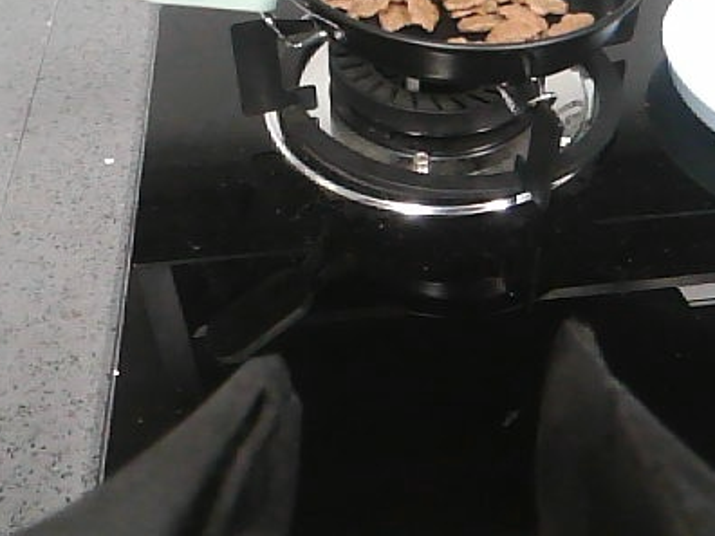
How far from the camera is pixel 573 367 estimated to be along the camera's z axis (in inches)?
4.53

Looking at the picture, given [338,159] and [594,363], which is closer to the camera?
[594,363]

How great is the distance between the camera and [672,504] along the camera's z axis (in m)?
0.084

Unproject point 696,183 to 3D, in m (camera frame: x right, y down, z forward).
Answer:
(0.162, -0.040, 0.411)

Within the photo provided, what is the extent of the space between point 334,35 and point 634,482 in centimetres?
30.9

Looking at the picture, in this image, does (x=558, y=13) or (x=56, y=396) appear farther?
(x=558, y=13)

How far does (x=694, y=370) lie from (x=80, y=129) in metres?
0.316

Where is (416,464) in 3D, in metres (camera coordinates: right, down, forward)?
(0.021, 0.070, 0.319)

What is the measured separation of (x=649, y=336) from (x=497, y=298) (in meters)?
0.063

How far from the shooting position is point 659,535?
8.4cm

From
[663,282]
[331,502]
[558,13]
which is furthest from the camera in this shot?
[558,13]

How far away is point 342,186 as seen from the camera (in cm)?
41.1

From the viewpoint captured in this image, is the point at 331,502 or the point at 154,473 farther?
the point at 331,502

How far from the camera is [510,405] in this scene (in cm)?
33.4

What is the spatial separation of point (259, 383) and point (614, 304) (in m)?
0.279

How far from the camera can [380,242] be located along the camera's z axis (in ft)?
1.288

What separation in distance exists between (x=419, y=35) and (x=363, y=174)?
6.7cm

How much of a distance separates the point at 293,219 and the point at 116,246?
0.255 feet

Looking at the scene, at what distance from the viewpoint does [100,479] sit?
32.2cm

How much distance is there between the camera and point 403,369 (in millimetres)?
347

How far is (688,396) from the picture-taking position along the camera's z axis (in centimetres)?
33.3

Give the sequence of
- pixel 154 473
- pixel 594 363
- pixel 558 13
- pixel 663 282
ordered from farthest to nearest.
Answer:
pixel 558 13 > pixel 663 282 > pixel 594 363 > pixel 154 473

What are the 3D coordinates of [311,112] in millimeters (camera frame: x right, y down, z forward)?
(-22, -76, 433)
